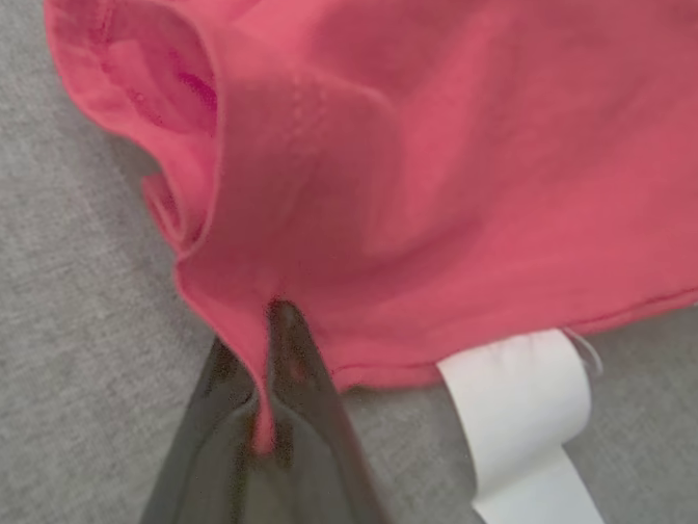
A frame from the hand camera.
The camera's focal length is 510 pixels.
The surface at (x=497, y=477) is how far from the camera, in inches? A rough figure will do. Don't use digits.
four inches
What distance is the surface at (x=414, y=332) from the camera at, in inches? A rough figure will do. Don't use digits.
four inches
How far does the camera sit from the surface at (x=473, y=69), in inches? A rough figure will do. Don't use digits.
five inches
Between the surface at (x=694, y=413) and the surface at (x=395, y=359), which is at greater depth?
the surface at (x=694, y=413)
Can you tell how far the surface at (x=549, y=140) is from the camera, in inches? A rough figure will do. Don't use digits.
five inches
Between the surface at (x=497, y=477) and the surface at (x=549, y=140), how far is it, in inches? A rough figure will do. Don't use digits.
three inches
Determine the distance from the surface at (x=694, y=413) to the surface at (x=414, y=332). In inches, please. A rough figure will do. Don't use digits.
four inches
I want to know how far the surface at (x=61, y=0) is from the camera. In inches, please. A rough figure will do. Don't use digits.
four inches
